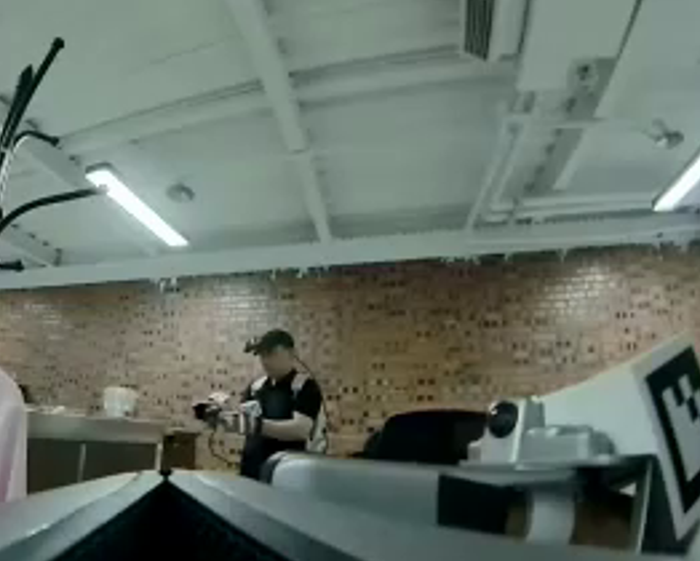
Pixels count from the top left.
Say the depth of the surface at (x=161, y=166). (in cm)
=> 268.3 cm
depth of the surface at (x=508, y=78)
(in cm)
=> 231.6 cm
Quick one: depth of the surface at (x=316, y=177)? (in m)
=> 3.074 m
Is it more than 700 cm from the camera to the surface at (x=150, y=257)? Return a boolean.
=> False
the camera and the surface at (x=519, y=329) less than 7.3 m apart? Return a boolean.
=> True
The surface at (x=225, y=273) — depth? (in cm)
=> 360.3 cm
